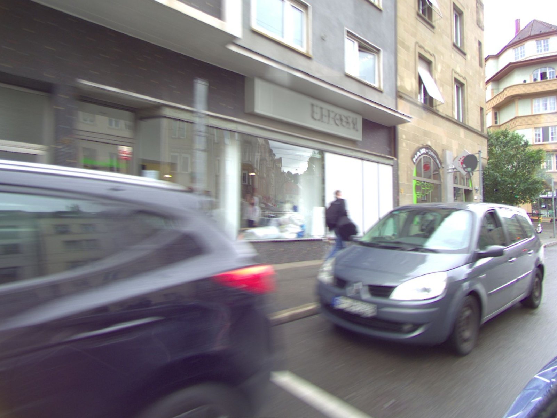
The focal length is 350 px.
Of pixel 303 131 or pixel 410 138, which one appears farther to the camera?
pixel 410 138

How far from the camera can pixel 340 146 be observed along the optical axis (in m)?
10.1

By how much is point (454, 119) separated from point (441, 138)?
5.77ft

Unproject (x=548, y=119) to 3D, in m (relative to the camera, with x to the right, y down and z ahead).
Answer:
(29.34, -9.34, 38.31)

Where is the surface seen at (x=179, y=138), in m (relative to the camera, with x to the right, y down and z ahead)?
(-2.61, -1.79, 9.01)

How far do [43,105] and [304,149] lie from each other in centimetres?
623

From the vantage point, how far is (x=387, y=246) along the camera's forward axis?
14.4 ft

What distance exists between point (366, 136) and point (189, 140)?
5.74 meters

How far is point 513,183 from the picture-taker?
25.3 metres

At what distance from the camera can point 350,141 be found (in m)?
10.8

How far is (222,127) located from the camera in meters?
7.47

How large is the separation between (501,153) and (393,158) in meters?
14.4

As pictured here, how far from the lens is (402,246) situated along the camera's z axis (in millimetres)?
4172

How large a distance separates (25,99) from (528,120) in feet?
154

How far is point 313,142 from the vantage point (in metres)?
9.31

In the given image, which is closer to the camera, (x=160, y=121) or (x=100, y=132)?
(x=100, y=132)

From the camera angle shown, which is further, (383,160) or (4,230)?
(383,160)

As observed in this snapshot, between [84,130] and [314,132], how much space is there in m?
5.82

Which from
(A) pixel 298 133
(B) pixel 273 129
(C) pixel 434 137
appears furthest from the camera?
(C) pixel 434 137

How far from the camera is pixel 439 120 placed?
48.2ft

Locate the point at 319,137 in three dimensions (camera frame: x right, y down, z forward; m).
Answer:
(1.12, -1.86, 9.39)

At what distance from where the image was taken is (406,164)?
12683 millimetres

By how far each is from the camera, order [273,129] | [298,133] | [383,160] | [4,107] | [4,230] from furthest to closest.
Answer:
1. [383,160]
2. [298,133]
3. [273,129]
4. [4,107]
5. [4,230]
